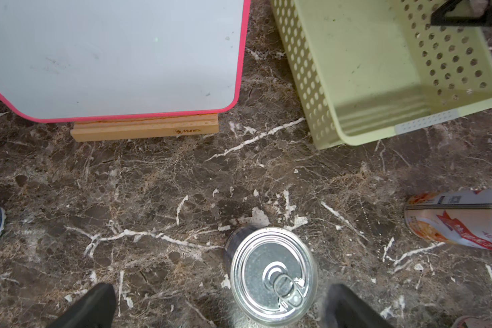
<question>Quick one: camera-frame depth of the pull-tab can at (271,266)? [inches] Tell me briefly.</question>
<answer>8.8 inches, roughly.</answer>
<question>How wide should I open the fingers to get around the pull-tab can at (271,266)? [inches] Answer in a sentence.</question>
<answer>I'd say 3.4 inches.</answer>
